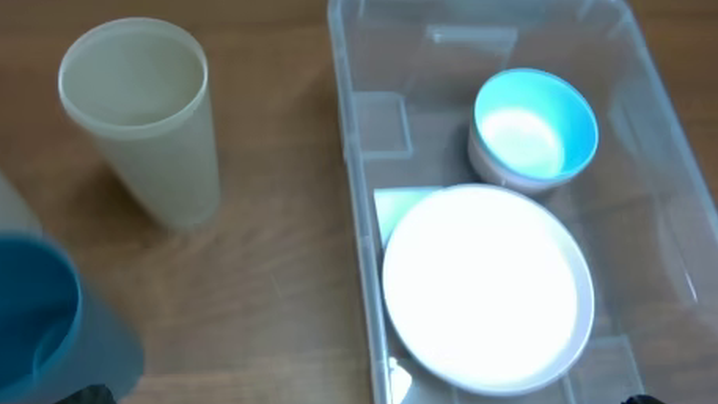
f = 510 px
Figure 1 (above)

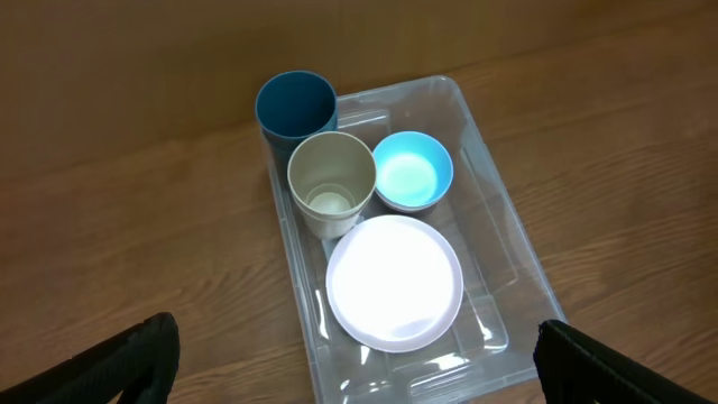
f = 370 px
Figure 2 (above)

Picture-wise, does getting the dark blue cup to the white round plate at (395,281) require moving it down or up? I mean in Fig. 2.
down
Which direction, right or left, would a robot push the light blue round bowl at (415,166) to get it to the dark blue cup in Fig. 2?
left
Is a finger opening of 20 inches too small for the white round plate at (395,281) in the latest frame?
Nope.
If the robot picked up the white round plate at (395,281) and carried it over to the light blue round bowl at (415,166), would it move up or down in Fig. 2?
up
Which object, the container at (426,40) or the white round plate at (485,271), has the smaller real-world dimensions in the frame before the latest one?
white round plate
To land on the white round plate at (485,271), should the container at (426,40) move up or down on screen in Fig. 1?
down
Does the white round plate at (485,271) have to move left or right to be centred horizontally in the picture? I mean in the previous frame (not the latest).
left
